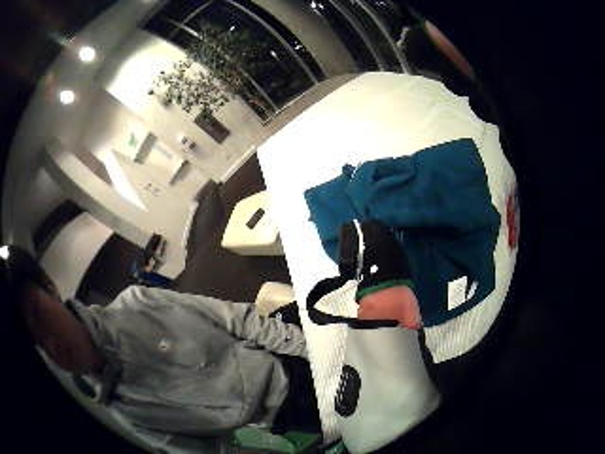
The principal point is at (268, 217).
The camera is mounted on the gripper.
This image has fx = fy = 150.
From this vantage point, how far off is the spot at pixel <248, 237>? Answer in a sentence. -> As far as I can tell, the spot at pixel <248, 237> is 0.974 m from the camera.
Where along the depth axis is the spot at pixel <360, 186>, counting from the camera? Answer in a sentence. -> The distance between the lens and the spot at pixel <360, 186> is 0.214 m.
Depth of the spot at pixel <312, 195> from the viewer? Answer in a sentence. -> The spot at pixel <312, 195> appears at a camera distance of 0.305 m.
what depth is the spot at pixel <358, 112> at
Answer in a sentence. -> The picture puts the spot at pixel <358, 112> at a depth of 0.399 m.
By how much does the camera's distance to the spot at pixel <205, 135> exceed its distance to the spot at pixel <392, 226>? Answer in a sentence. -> With the spot at pixel <392, 226> set to zero depth, the spot at pixel <205, 135> sits at 2.375 m.
